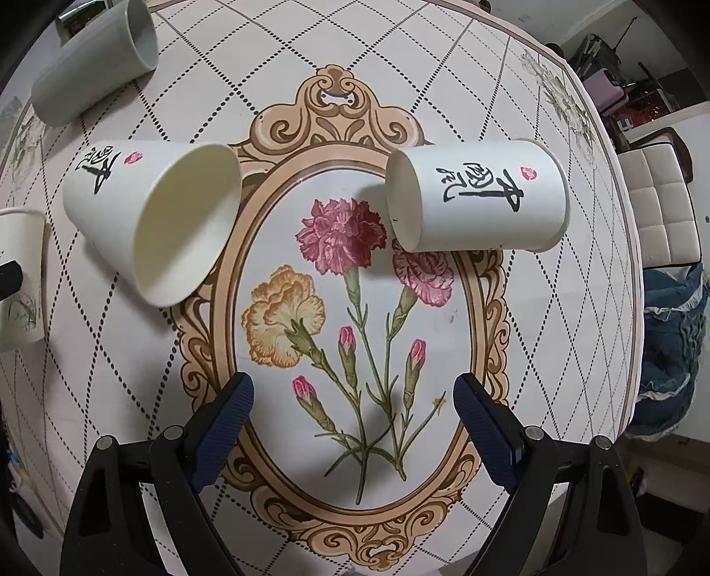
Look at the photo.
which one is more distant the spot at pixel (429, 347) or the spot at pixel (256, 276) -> Probably the spot at pixel (429, 347).
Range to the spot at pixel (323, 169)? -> I'd estimate 5.8 inches.
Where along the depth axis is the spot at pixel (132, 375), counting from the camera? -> Estimated at 4.9 inches.
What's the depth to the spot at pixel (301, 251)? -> Approximately 5.8 inches.
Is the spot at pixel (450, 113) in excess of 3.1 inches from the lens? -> Yep.
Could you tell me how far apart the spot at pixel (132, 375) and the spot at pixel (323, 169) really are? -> It's about 6.8 inches.
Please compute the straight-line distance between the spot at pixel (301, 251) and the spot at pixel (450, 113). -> Roughly 6.3 inches in a straight line.
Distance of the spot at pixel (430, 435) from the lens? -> 6.4 inches from the camera.
